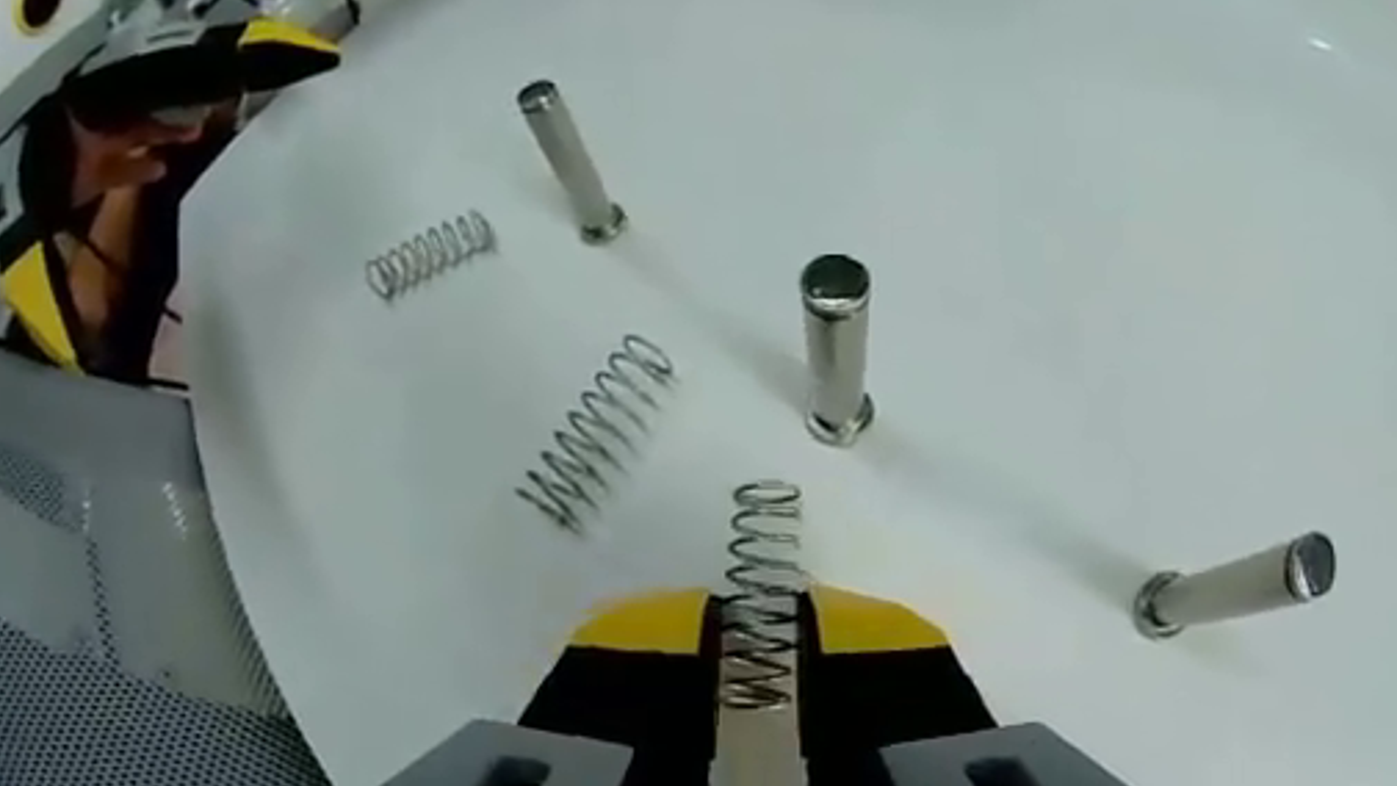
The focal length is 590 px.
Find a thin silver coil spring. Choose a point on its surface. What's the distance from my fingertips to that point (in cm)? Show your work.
Where the fingertips would meet: pixel (755, 609), depth ≈ 12.5 cm
Thin silver coil spring: pixel (598, 433), depth ≈ 15.1 cm
Forward = object depth − fingertip depth = 15.1 − 12.5 = 2.6 cm
Right of the fingertips ≈ -4.1 cm
Down from the fingertips ≈ -3.7 cm
Total distance = √(forward² + right² + down²) = √(2.6² + (-4.1)² + (-3.7)²) = 6.1 cm
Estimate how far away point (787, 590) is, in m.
0.119
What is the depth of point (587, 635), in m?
0.086
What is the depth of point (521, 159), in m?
0.218
